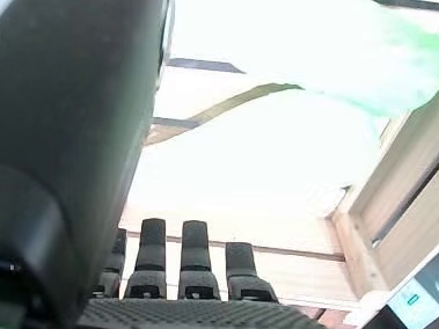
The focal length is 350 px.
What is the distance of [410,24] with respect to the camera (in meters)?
0.297

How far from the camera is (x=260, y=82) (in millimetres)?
324

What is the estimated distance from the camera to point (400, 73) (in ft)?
1.012

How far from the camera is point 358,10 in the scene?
0.293 metres

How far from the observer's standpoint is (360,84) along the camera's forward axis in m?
0.323

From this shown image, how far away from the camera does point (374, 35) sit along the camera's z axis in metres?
0.301
